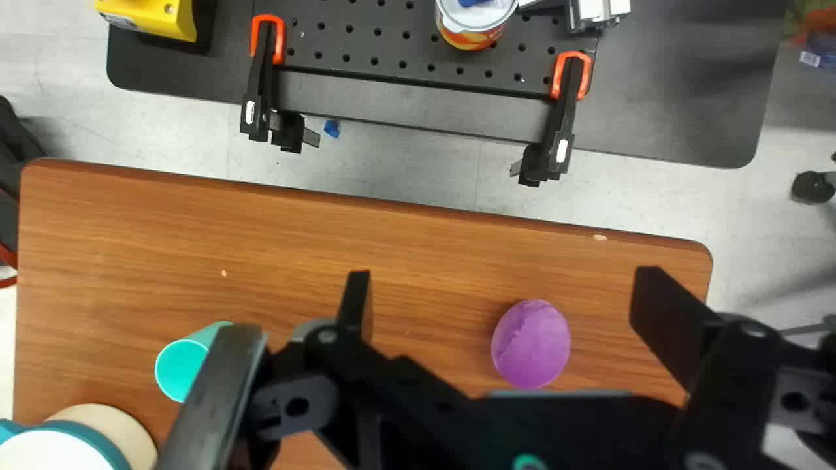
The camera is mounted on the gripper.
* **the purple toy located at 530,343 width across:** 6.3 cm.
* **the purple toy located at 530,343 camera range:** 34.6 cm.
